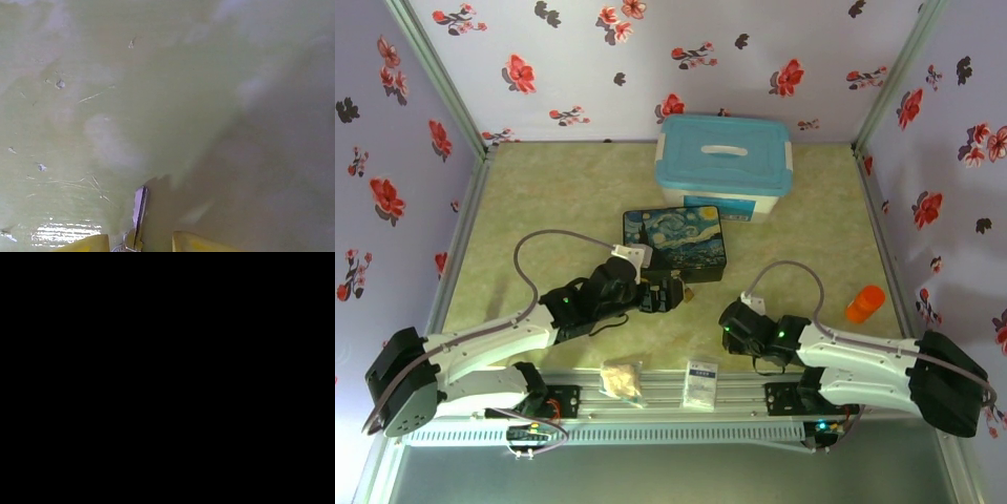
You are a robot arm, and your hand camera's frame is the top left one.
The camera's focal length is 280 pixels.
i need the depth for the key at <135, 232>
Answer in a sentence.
That's 9.8 centimetres.
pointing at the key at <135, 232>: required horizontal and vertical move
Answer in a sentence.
Correction is 0.2 centimetres to the left and 0.1 centimetres up.
